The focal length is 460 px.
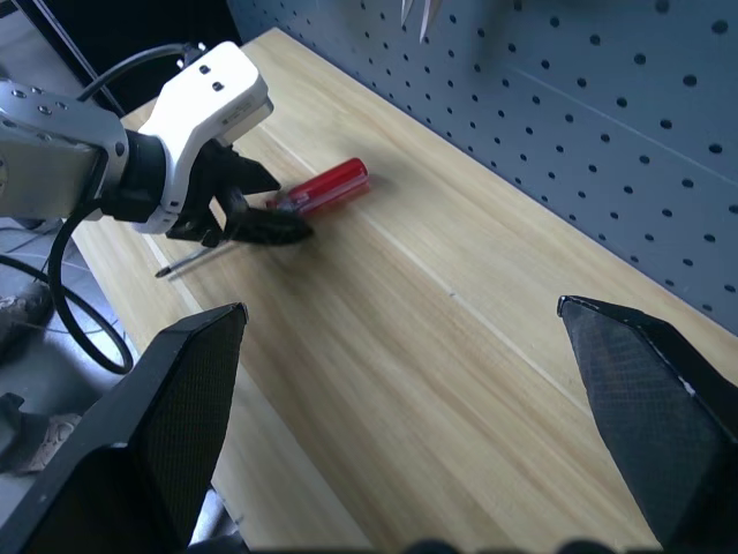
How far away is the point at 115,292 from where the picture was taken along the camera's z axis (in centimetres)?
36.1

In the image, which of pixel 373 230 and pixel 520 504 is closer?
pixel 520 504

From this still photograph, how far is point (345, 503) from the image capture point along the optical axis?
10.01 inches

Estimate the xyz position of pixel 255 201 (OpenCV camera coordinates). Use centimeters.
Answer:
(-9.0, -6.2, 37.9)

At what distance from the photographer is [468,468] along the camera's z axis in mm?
253

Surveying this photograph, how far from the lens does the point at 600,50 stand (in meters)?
0.224

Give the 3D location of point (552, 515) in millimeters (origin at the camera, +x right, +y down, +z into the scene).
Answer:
(99, 126, 236)

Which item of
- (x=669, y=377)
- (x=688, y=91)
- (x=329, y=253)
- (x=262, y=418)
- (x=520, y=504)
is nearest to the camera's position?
(x=669, y=377)

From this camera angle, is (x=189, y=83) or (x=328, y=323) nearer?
(x=189, y=83)

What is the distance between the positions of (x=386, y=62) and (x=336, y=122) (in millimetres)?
69

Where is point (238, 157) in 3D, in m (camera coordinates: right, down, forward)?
(-0.083, -0.078, 0.300)

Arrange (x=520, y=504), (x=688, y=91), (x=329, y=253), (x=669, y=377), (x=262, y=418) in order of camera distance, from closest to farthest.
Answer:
(x=669, y=377)
(x=688, y=91)
(x=520, y=504)
(x=262, y=418)
(x=329, y=253)

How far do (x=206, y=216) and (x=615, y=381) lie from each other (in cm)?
25.8

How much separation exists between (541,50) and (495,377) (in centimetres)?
19.1

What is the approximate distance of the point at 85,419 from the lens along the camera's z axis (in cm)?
6.4

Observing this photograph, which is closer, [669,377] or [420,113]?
[669,377]

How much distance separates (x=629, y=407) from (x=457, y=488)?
0.194m

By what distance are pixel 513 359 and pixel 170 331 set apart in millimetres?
238

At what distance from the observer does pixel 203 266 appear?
358mm

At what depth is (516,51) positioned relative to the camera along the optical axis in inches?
10.57

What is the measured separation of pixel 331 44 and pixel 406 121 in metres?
0.123

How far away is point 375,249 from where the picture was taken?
0.339 m

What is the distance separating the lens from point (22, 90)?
0.220 metres
